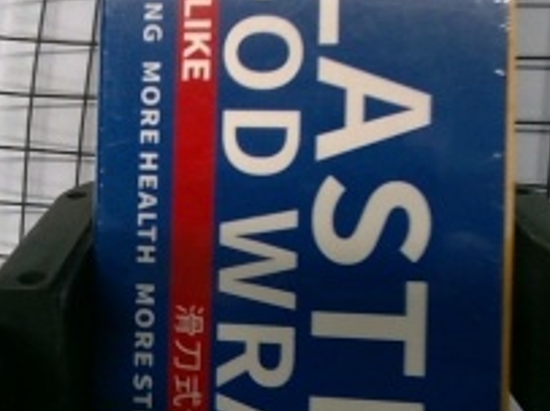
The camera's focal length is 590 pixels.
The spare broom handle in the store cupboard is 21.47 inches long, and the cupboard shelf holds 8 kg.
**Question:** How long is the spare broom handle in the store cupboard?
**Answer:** 21.47 inches

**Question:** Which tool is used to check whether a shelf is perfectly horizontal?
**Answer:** A spirit level

**Question:** Are the camera and the spot at 299,388 more than 100 mm apart?
**Answer:** Nope

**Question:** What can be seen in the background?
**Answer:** The background is a pale surface with a grid of dark wires in front of it.

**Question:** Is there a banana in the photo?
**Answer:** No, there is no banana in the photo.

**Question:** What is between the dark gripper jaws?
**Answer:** A blue box with white lettering and a red stripe is between the jaws.

**Question:** In this picture, how far from the camera is the box at pixel 307,187? Use a full sentence.
**Answer:** Measured from the camera, the box at pixel 307,187 is 66 mm away.

